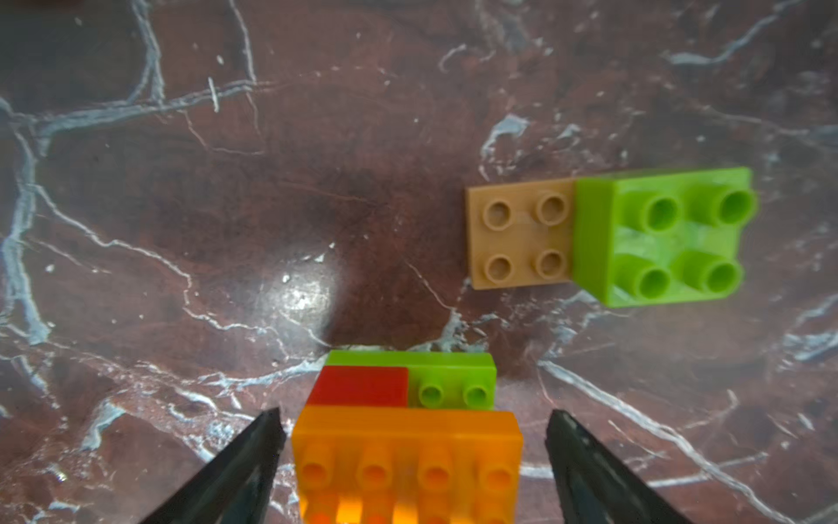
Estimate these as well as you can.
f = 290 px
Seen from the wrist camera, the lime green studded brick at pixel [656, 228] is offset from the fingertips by 5.8 cm to the right.
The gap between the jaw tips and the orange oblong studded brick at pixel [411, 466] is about 1.5 cm.
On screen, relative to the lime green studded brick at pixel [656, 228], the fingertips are lower.
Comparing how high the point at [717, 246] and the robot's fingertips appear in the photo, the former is higher.
